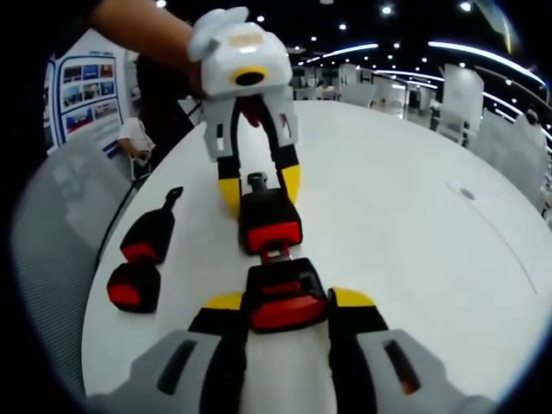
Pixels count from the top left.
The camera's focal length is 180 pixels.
deeper of the point at (403, 207) and the point at (416, 141)	the point at (416, 141)
deeper object, the point at (360, 254) vs the point at (319, 346)	the point at (360, 254)
further back: the point at (391, 89) or the point at (231, 221)	the point at (391, 89)
